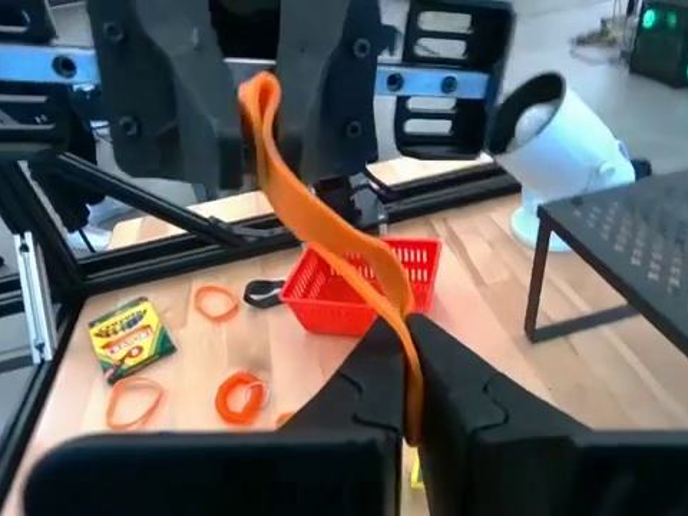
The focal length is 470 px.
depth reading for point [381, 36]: 14.0 centimeters
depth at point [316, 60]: 10.9 centimeters
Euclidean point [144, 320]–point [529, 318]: 42.7 centimeters
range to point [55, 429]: 45.6 centimeters
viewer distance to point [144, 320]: 55.3 centimeters
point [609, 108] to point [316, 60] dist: 338.9 centimeters
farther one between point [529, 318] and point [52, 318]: Point [52, 318]
